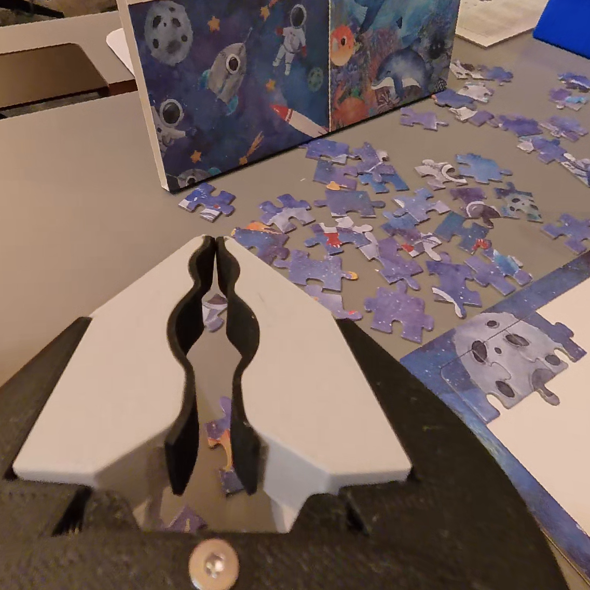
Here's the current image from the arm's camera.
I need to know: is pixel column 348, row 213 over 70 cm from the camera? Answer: No
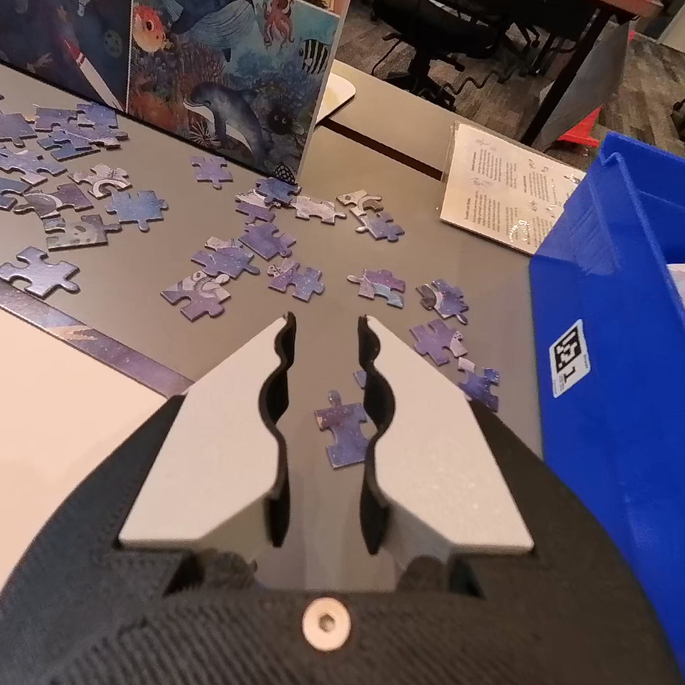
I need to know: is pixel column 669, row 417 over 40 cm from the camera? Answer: No
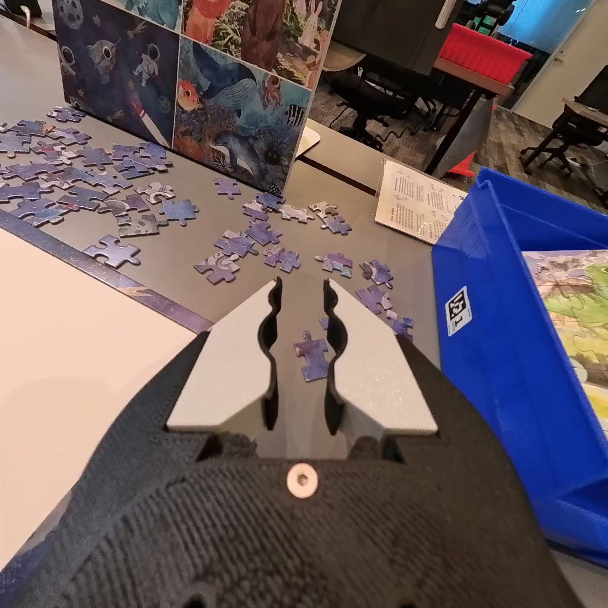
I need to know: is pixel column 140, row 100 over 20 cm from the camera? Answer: Yes
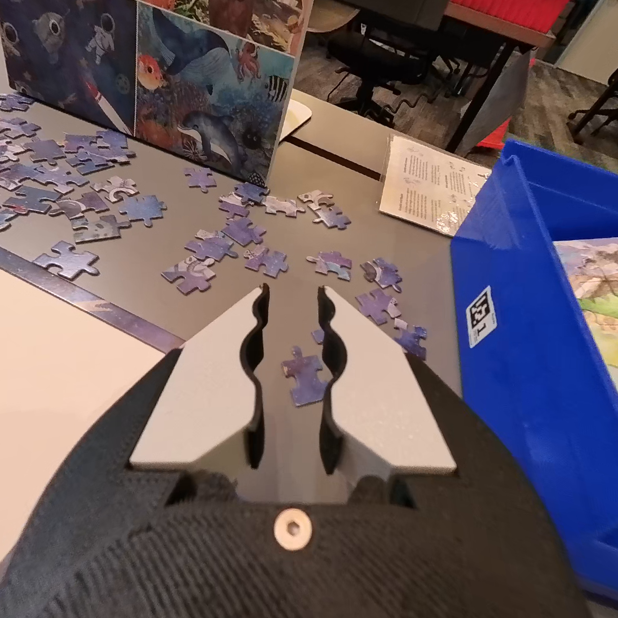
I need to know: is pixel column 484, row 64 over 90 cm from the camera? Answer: Yes
